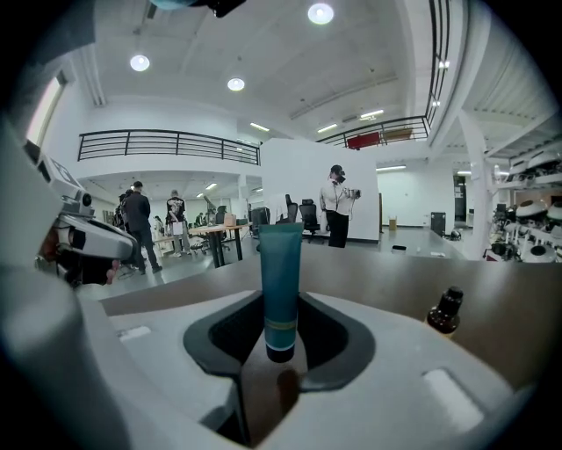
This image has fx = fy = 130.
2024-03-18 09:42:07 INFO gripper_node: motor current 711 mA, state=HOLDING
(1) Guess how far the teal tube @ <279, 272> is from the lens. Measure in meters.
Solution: 0.09m
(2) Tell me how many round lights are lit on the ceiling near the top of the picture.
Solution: There are three round ceiling lights.
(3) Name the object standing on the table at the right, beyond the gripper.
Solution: A small dark bottle with a black cap
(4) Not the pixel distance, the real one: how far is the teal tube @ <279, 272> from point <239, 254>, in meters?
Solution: 2.13m
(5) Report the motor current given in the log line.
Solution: 711 mA
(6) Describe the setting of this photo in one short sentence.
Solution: It is a large, bright indoor workspace with white walls and an upper level with a railing.
